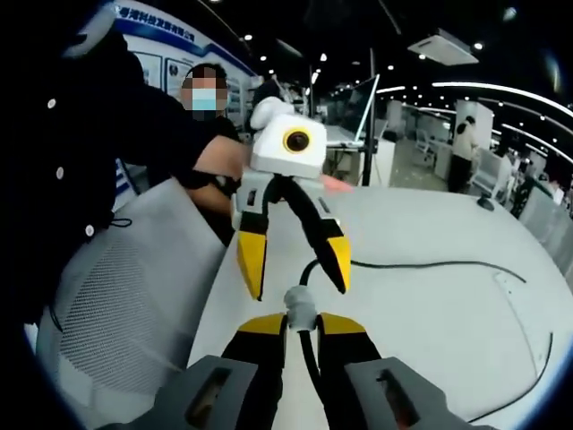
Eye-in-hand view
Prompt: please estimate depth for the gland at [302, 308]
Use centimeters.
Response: I'd estimate 10.7 cm.

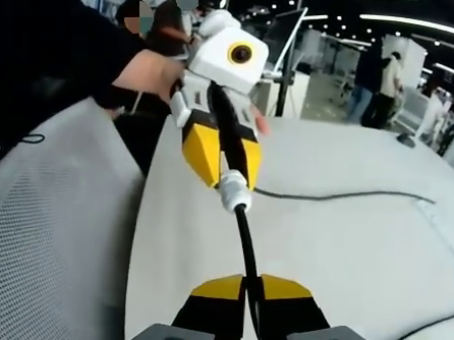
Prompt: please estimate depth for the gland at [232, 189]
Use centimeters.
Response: I'd estimate 15.0 cm.

